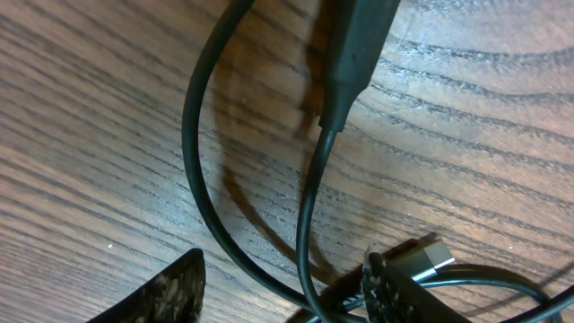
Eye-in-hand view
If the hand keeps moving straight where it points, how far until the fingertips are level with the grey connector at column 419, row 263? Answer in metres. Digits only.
0.009
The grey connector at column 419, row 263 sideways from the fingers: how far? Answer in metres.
right: 0.049
